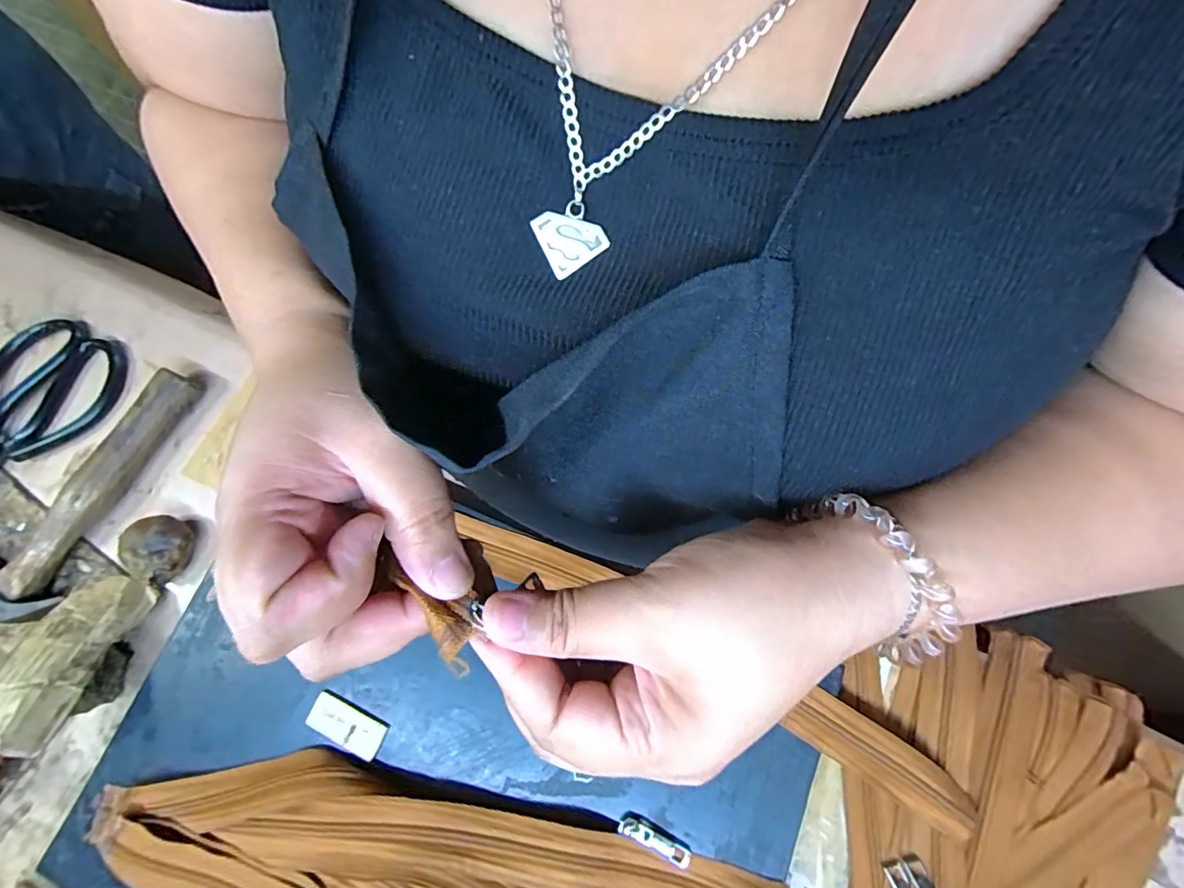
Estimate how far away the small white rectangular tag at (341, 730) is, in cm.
31.9
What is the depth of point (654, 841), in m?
0.292
